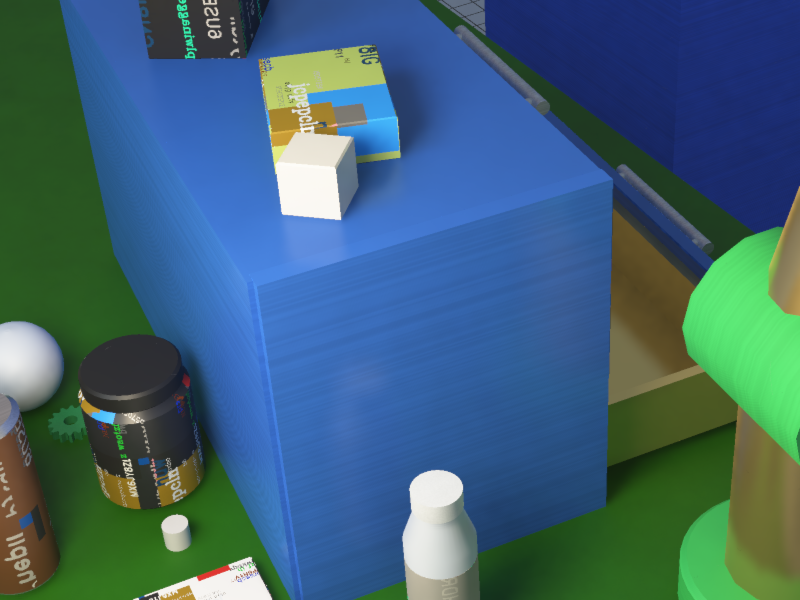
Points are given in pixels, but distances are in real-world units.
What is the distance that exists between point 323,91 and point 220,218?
0.357 ft

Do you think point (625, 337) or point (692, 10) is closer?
point (625, 337)

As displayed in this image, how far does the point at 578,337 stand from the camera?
92.0cm

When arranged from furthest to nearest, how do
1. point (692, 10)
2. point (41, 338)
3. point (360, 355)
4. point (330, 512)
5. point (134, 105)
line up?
point (692, 10)
point (41, 338)
point (134, 105)
point (330, 512)
point (360, 355)

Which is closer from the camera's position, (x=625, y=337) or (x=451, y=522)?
(x=451, y=522)

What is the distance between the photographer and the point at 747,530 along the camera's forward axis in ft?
2.876

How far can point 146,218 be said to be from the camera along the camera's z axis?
1067 mm

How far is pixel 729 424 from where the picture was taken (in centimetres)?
107.2

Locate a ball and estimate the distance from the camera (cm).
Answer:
(29,364), 109.4 cm

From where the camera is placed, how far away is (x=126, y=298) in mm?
1241

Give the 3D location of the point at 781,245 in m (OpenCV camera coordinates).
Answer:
(0.199, -0.028, 0.797)

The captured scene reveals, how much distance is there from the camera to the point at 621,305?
116.5 cm

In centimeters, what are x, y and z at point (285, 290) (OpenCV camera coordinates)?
(-6.1, -0.5, 81.2)

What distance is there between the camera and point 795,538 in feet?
2.814

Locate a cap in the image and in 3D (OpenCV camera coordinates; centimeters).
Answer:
(176, 533), at (-14.6, 15.2, 99.8)

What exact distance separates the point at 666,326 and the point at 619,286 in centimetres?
6.0

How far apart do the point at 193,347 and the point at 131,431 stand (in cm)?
7.8

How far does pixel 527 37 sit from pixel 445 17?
0.953 m

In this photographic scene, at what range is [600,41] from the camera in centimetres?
233.6
